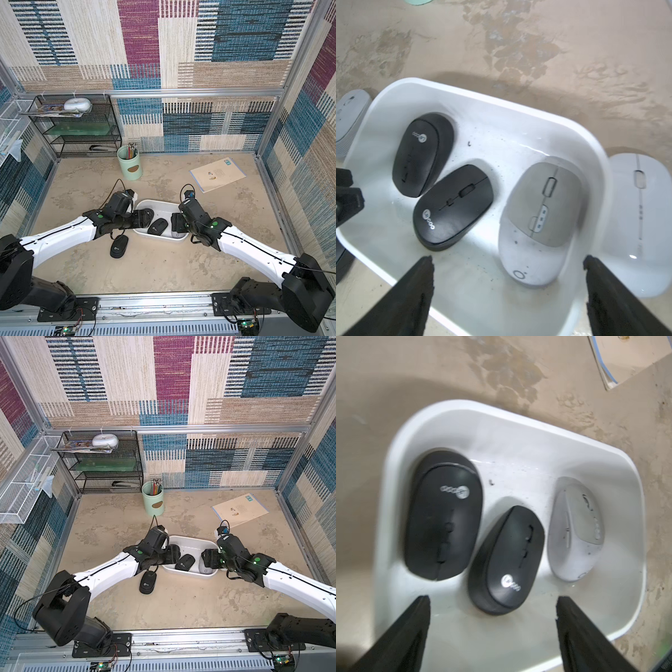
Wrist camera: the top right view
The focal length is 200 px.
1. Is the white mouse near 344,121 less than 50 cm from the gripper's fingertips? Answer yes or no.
Yes
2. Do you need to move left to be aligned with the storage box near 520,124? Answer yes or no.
No
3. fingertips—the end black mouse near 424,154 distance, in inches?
Around 6.9 in
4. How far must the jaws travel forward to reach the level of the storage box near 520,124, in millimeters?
Around 125 mm
